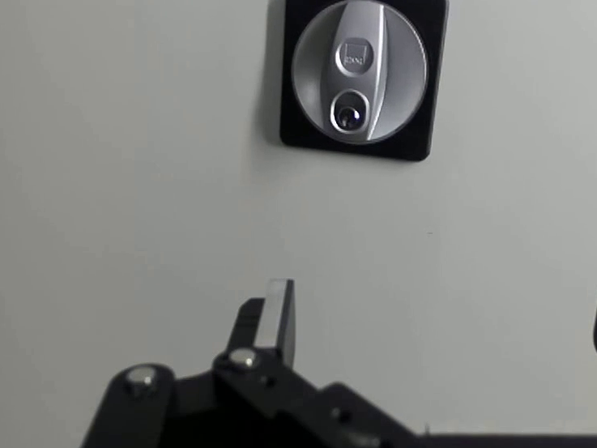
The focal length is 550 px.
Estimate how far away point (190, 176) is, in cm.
36.4
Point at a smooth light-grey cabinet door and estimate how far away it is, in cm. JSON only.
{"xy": [512, 206], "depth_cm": 31.9}
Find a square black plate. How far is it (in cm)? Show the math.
Location: (301, 131)
Edge pixels: (281, 68), (439, 77)
Apparent size = sqrt((439 - 281)^2 + (77 - 68)^2) = 158 px
True size: about 9.2 cm
Depth = focal length * true size / apparent size = 550 * 9.2 / 158 = 32.0 cm
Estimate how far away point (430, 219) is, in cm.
33.2
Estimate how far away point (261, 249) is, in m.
0.36
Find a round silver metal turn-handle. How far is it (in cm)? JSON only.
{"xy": [360, 69], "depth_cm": 30.6}
